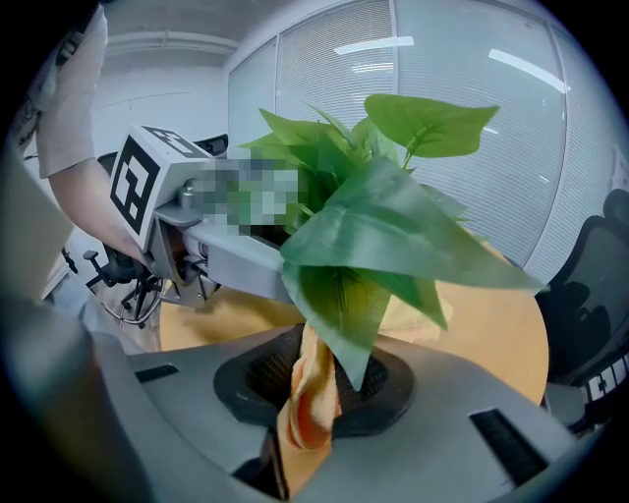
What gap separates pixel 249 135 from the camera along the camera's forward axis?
1.421 meters

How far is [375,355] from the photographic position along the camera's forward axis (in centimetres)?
6.1

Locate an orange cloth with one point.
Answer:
(309, 414)

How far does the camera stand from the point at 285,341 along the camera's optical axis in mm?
83

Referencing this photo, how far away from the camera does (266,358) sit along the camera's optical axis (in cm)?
6.4

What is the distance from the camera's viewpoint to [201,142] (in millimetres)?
908

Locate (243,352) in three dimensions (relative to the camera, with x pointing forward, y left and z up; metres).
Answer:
(0.059, 0.035, -0.049)

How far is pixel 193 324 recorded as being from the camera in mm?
155

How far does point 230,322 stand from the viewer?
16.3cm

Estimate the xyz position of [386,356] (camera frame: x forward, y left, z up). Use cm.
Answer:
(5.9, -3.4, -5.0)

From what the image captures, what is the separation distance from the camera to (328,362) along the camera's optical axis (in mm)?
90
